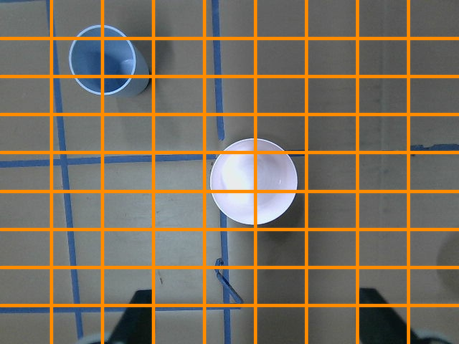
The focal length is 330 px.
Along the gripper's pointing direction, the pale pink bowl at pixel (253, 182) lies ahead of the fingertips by 34 centimetres.
